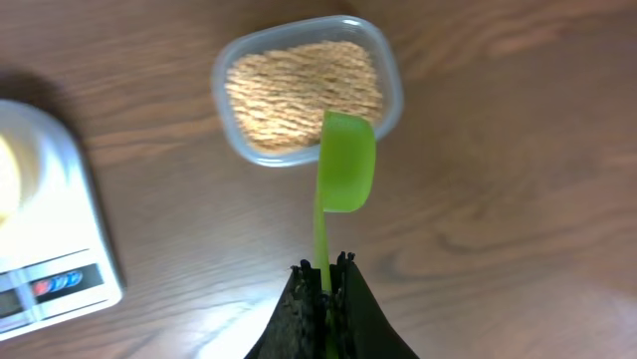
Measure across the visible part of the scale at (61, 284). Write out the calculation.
Actual size ≈ 19.2 cm
Edges: (61, 125), (61, 321)
Size in the image = 321 - 125 = 196 px
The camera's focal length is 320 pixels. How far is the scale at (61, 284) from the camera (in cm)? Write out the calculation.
Distance = focal length * actual size / size in the image = 320 * 19.2 / 196 = 31.3 cm
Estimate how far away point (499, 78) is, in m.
0.392
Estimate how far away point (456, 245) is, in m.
0.380
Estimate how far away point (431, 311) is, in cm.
37.5
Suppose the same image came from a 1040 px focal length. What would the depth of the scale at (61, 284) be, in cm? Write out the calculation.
Distance = focal length * actual size / size in the image = 1040 * 19.2 / 196 = 101.9 cm
